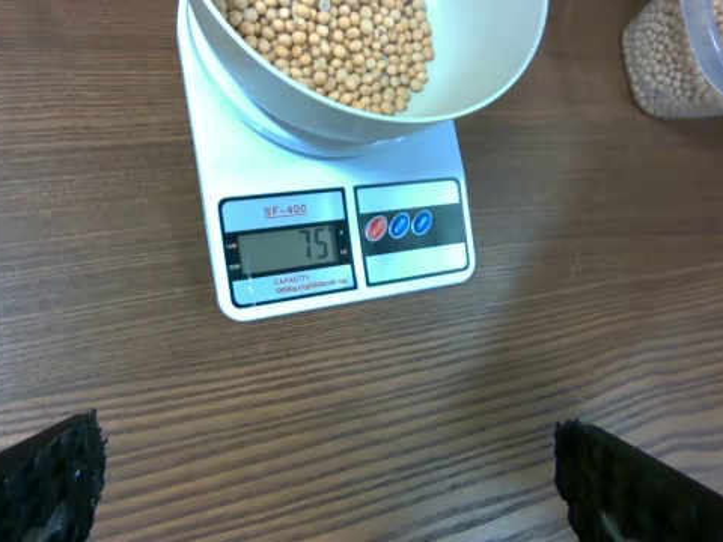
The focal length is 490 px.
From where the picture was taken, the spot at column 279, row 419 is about 25.6 cm away.
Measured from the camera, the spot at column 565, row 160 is 35.3 cm away.
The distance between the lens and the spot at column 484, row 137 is 33.0 cm.
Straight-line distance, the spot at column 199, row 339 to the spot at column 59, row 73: 15.4 cm.
